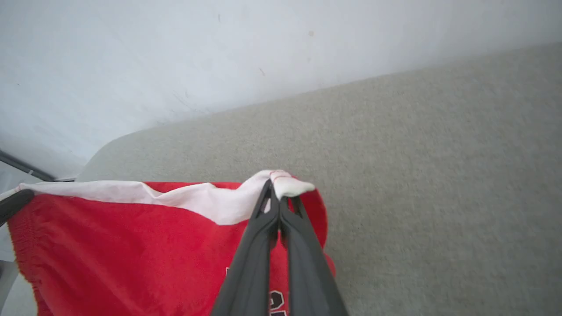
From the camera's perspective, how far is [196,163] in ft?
1.122

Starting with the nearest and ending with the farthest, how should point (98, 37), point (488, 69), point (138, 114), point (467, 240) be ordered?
point (467, 240) → point (488, 69) → point (98, 37) → point (138, 114)

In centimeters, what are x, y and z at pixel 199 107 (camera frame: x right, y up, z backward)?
(-22.6, 13.8, -61.3)

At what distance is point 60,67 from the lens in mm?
559

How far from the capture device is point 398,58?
40.9 centimetres

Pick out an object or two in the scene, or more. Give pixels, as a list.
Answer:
- garment (132, 250)

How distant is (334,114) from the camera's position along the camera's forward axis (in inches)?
11.88

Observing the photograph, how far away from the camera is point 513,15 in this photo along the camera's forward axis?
31.5 cm

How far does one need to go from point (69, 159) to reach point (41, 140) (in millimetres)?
178

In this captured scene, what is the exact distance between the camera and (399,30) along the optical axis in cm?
36.7

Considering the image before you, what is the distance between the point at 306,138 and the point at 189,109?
462 millimetres

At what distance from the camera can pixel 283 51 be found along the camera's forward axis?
435 millimetres

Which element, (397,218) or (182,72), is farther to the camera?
(182,72)

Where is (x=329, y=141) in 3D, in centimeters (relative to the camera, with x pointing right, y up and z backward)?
(6.2, 1.9, -27.2)

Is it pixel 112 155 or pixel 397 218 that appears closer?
pixel 397 218

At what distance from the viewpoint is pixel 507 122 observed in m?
0.207

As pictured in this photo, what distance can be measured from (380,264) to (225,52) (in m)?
0.459

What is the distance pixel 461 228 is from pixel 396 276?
6.6cm
